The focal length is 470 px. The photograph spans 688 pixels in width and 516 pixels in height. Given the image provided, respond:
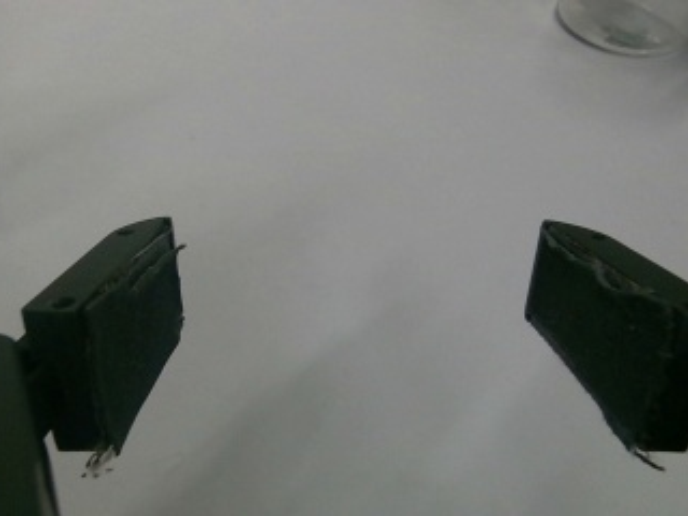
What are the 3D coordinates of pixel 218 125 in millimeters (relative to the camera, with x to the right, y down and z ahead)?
(-59, -62, 215)

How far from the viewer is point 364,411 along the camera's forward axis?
0.474 ft

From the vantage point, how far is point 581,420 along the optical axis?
5.91 inches

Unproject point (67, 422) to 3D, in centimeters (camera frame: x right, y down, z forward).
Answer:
(-4.4, 2.6, 7.1)

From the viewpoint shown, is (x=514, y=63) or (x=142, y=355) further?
(x=514, y=63)

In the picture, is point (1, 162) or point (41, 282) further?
point (1, 162)

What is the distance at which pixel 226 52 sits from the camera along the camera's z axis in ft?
0.822

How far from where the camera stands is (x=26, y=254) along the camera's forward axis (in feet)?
0.542

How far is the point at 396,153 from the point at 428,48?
0.094 meters

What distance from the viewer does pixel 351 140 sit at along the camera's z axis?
21.7cm

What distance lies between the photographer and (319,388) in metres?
0.147

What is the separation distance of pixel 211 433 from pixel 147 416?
20mm

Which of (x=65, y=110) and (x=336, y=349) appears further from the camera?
(x=65, y=110)

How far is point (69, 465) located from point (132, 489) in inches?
0.76

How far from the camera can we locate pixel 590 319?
0.282 ft

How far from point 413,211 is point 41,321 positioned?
0.150m

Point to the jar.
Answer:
(633, 20)

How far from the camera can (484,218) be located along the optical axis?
0.644ft
